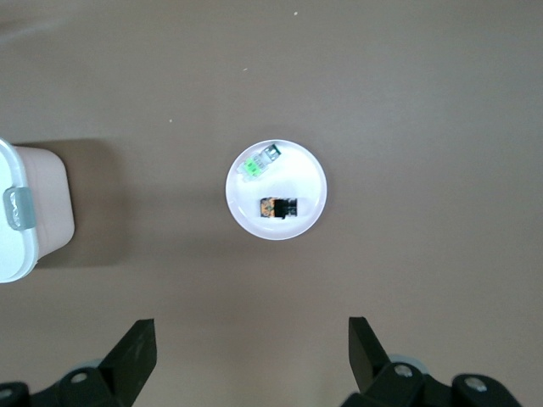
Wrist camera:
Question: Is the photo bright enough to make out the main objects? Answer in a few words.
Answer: Yes, it's well lit.

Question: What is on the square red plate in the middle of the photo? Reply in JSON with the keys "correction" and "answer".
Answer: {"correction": "The plate is round and white, not square and red.", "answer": "A small clear and green item and a small dark item with a tan end."}

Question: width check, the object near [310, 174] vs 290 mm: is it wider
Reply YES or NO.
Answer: NO

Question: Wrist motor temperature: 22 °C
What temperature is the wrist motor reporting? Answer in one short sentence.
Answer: The wrist motor is reporting 22 °C.

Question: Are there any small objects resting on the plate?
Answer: Yes, there are small objects on the plate.

